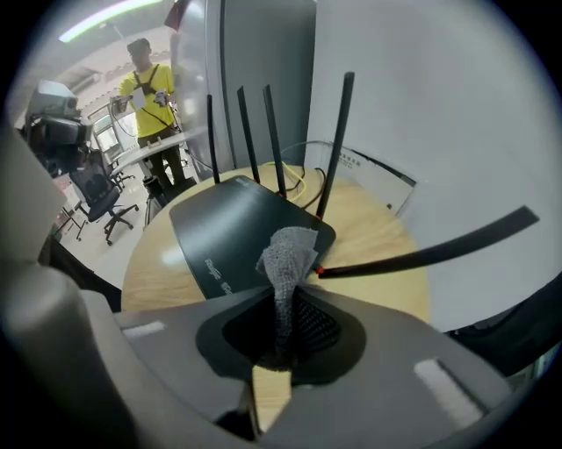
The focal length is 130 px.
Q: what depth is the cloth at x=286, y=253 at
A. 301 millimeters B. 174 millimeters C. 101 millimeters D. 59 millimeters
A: C
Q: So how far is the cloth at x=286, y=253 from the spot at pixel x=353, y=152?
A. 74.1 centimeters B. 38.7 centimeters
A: B
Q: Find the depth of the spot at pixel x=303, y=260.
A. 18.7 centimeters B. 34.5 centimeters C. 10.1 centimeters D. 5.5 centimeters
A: C
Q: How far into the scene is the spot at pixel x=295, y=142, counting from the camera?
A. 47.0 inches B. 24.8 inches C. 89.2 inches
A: B
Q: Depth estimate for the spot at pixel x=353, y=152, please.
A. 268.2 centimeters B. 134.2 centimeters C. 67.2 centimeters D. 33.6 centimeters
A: D
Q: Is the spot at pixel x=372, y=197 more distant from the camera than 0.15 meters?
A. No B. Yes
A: B
